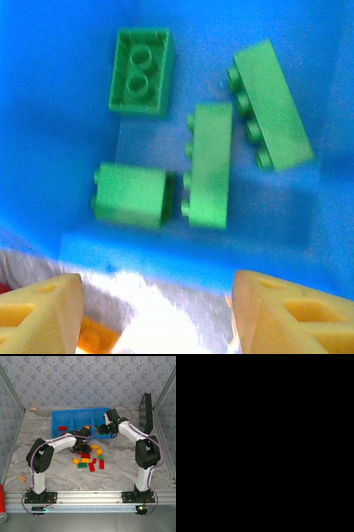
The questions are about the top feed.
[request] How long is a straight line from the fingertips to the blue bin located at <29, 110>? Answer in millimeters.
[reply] around 81 millimeters
